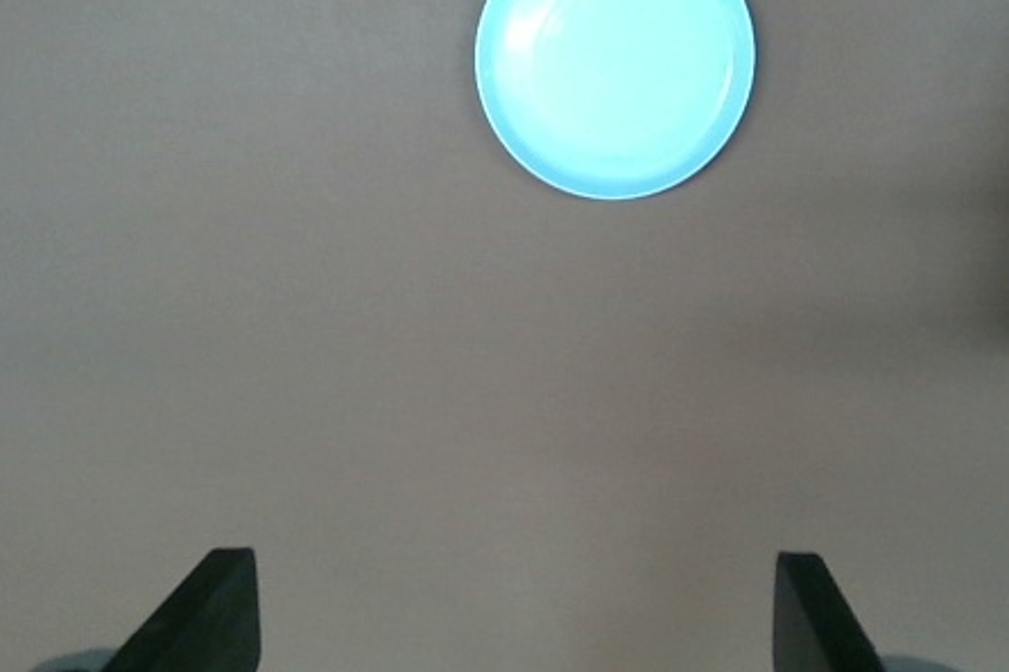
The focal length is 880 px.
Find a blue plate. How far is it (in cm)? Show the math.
Location: (616, 35)
Edges: (476, 56), (754, 56)
Apparent size = 754 - 476 = 278 px
Real size: about 18.5 cm
Distance from the camera = focal length * real size / apparent size = 880 * 18.5 / 278 = 58.6 cm
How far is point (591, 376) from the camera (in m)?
0.648
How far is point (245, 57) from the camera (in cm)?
62.1
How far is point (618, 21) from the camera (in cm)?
59.0
